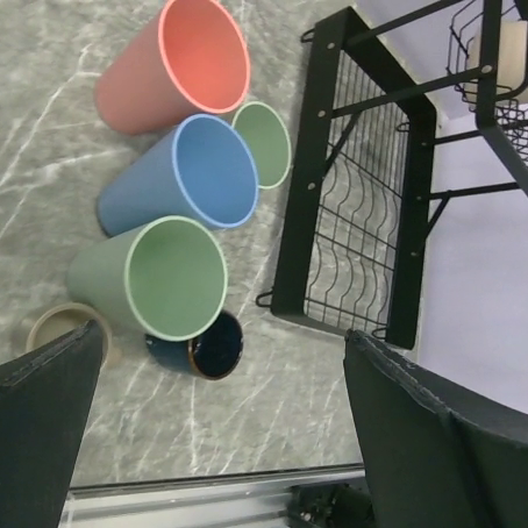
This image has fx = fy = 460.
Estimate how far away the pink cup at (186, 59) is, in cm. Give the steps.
Physical span: about 13.3 cm
Edge pixels: (98, 81), (245, 45)
Span in pixels = sqrt((245 - 98)^2 + (81 - 45)^2) = 151 px
Depth = focal length * physical span / span in pixels = 460 * 13.3 / 151 = 40.5 cm
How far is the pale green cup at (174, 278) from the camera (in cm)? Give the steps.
Physical span: about 11.7 cm
Edge pixels: (87, 249), (225, 295)
Span in pixels = sqrt((225 - 87)^2 + (295 - 249)^2) = 145 px
Depth = focal length * physical span / span in pixels = 460 * 11.7 / 145 = 37.1 cm
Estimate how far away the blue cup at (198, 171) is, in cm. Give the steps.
Physical span: about 11.4 cm
Edge pixels: (118, 177), (255, 168)
Span in pixels = sqrt((255 - 118)^2 + (177 - 168)^2) = 137 px
Depth = focal length * physical span / span in pixels = 460 * 11.4 / 137 = 38.3 cm
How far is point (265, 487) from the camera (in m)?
0.560
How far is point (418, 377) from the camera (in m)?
0.100
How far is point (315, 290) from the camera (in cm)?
62.8
